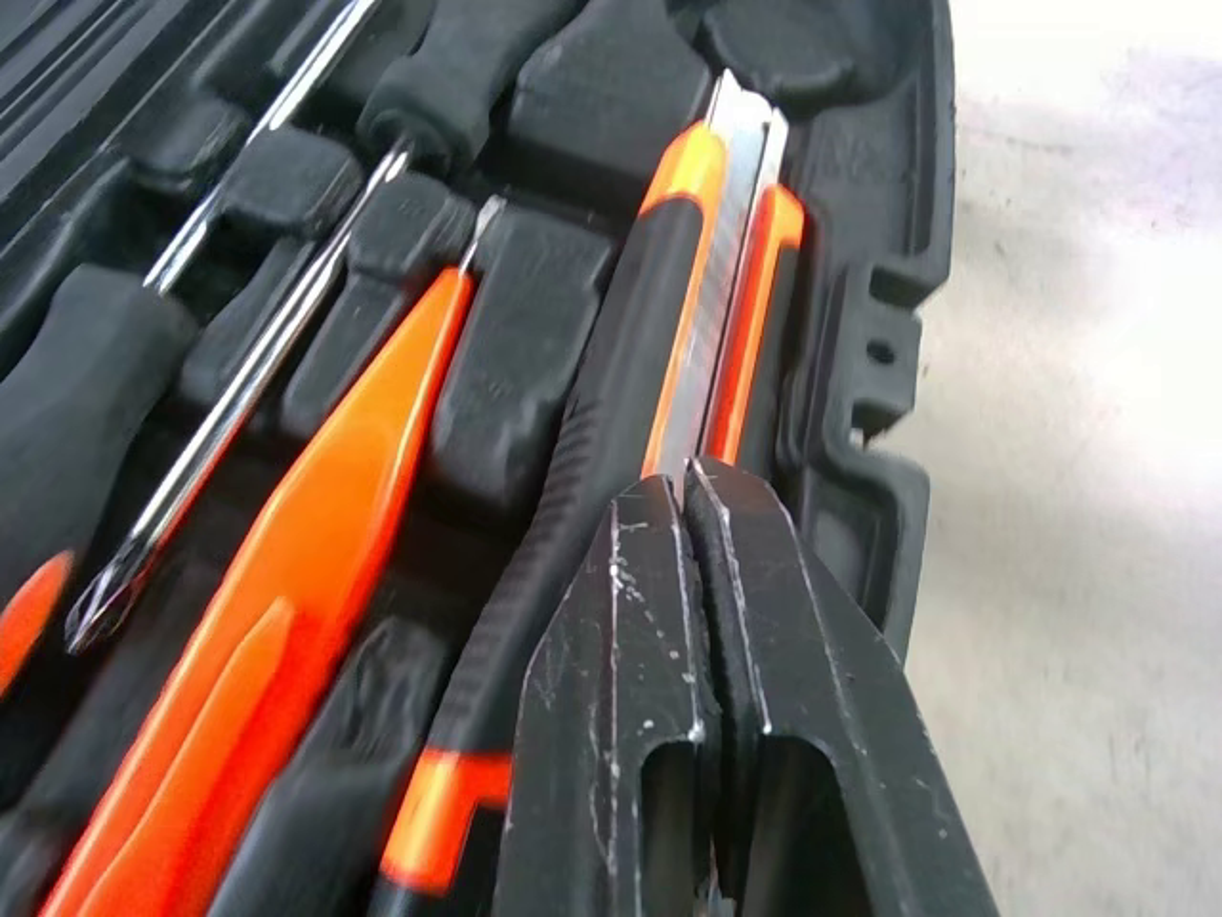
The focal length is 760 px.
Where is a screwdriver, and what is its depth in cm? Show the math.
Pixel: (226, 721)
Opposite edges: (245, 542), (364, 607)
Apparent size = √((364 − 245)² + (607 − 542)²) = 136 px
Actual size ≈ 1.7 cm
Depth = focal length × actual size ÷ apparent size = 760 × 1.7 ÷ 136 = 9.5 cm
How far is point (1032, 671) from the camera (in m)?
0.121
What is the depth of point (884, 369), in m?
0.119
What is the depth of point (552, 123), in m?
0.141
